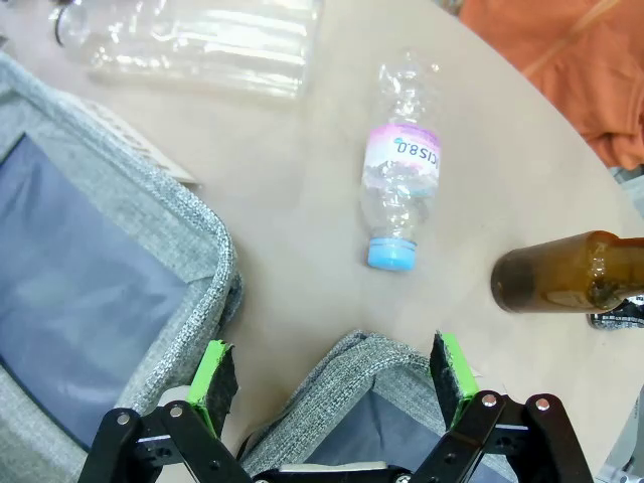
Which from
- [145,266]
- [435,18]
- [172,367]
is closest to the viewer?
[172,367]

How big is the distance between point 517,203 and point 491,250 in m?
0.06

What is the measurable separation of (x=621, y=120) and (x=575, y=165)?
6.19 inches

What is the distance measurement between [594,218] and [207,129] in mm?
396

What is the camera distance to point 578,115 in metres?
0.39

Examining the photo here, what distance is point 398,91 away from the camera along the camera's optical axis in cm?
30.0

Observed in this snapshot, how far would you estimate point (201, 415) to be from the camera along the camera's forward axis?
0.10 meters

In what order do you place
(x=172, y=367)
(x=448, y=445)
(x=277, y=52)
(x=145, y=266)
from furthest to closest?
(x=277, y=52), (x=145, y=266), (x=172, y=367), (x=448, y=445)

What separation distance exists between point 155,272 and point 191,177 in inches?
2.99

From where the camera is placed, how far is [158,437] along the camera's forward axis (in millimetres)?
82

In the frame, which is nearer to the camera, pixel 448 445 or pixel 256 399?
pixel 448 445

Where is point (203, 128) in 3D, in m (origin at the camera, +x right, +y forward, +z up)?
(-0.095, 0.270, 0.097)

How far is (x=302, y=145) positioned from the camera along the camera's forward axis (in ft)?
0.92

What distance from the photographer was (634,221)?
0.34 metres

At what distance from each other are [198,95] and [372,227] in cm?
18.0

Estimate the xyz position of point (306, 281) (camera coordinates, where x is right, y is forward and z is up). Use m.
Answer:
(-0.012, 0.267, -0.023)

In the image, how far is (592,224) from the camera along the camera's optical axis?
12.59 inches

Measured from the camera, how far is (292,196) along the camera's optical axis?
27.4 centimetres

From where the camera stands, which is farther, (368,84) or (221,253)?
(368,84)

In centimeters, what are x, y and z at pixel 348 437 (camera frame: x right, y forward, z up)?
(1.9, 24.8, -14.0)

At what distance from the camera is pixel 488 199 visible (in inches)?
11.81

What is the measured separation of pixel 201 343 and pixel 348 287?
13.1 centimetres

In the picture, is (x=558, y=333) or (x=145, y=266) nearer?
(x=145, y=266)
